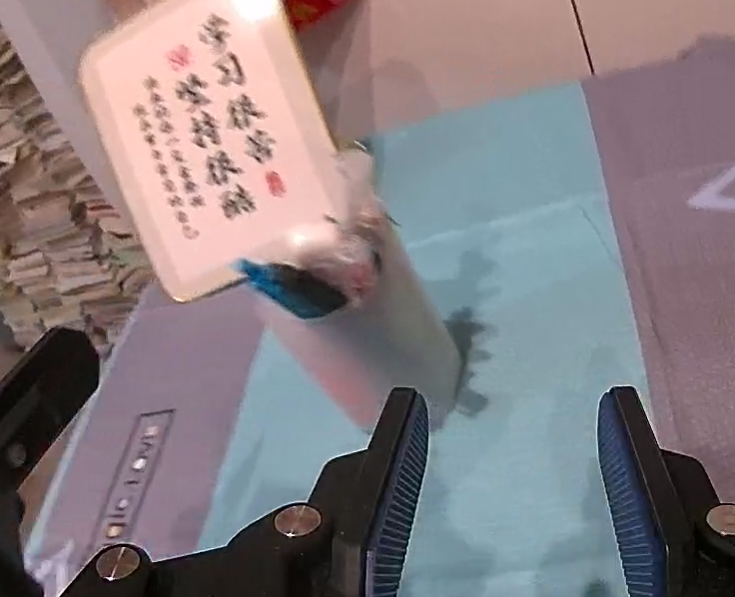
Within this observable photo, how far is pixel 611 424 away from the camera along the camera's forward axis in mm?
102

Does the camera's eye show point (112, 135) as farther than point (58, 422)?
Yes

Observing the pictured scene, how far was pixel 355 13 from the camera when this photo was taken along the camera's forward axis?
27.17 inches

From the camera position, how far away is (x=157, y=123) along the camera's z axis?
478mm

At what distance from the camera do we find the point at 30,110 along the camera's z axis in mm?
986

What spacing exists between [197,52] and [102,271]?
3.088ft

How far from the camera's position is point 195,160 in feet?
1.58

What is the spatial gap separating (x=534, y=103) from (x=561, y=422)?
326 mm

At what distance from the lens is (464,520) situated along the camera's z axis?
0.27 m

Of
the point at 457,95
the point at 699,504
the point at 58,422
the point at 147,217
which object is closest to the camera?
the point at 699,504

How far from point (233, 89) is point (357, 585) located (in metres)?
0.45

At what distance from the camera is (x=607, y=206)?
368 mm

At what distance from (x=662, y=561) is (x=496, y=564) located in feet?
0.63

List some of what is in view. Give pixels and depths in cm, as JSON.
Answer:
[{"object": "cup", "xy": [373, 326], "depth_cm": 27.6}]

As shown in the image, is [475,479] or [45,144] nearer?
[475,479]

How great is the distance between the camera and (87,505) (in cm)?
39.4

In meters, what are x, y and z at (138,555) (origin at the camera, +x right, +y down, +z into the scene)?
(-0.034, 0.036, 0.078)

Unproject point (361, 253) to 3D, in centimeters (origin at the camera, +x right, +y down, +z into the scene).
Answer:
(-0.3, -1.8, 25.2)
